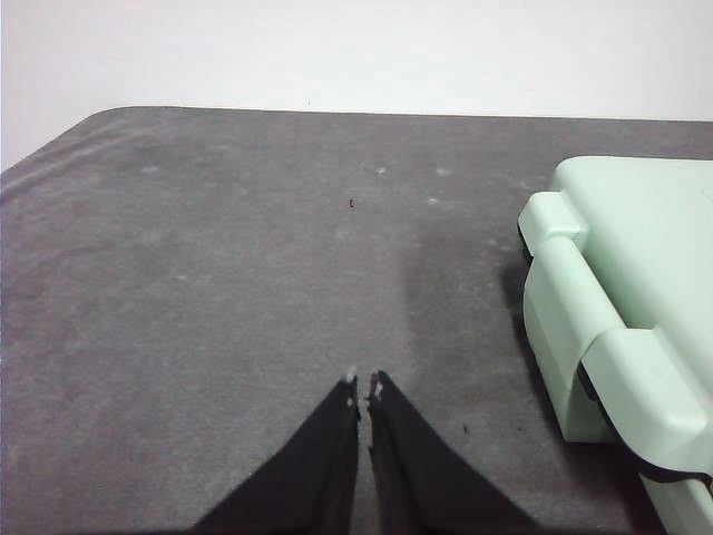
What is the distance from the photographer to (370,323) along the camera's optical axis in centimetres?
31.9

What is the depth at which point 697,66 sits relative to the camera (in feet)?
2.135

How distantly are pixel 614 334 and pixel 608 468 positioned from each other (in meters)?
0.078

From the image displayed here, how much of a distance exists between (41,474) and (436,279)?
252 mm

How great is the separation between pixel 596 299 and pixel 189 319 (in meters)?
0.233

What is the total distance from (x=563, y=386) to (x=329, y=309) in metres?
0.151

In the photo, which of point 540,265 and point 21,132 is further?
point 21,132

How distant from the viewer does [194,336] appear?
1.002 ft

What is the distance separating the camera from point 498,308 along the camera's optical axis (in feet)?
1.100

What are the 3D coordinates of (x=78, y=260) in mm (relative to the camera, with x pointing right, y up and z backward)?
(-208, 6, -369)

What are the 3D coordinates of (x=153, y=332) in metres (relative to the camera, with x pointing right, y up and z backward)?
(-0.128, -0.039, -0.307)

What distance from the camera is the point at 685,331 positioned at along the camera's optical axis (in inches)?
7.52

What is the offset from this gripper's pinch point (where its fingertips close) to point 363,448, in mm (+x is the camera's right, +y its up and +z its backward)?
(-2, -57, -119)

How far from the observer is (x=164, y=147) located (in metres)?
0.562

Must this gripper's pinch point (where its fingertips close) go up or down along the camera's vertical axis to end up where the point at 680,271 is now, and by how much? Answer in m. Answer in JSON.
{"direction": "up", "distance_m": 0.028}

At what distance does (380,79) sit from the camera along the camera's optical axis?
658mm

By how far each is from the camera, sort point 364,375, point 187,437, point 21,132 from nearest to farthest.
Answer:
point 187,437
point 364,375
point 21,132

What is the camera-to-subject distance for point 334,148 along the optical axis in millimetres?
570

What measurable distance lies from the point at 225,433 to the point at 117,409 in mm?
59

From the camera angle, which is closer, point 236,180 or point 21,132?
point 236,180

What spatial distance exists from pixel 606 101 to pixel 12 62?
2.528ft

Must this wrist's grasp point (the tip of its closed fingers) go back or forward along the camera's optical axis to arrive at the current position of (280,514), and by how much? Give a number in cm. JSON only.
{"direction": "back", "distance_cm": 5.4}

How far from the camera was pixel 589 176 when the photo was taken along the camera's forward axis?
301 mm

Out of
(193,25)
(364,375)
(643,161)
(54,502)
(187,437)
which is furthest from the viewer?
(193,25)

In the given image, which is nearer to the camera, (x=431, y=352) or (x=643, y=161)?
(x=431, y=352)

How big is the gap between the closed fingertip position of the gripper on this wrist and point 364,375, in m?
0.163

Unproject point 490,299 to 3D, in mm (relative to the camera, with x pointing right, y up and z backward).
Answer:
(85, -21, -343)
